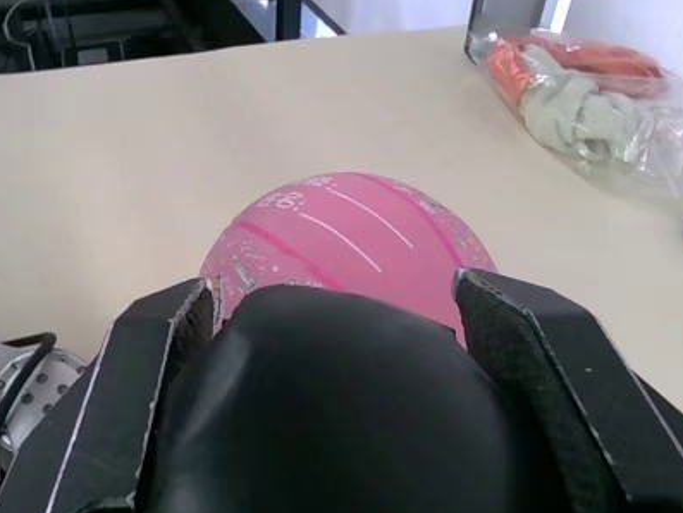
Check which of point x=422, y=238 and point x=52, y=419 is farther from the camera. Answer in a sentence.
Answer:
Depth comparison of point x=422, y=238 and point x=52, y=419: the farther is point x=422, y=238.
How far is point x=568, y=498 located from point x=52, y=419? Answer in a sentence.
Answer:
The vector from point x=568, y=498 to point x=52, y=419 has a length of 2.0 inches.
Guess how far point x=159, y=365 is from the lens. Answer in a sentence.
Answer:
The range from the camera to point x=159, y=365 is 2.7 inches.
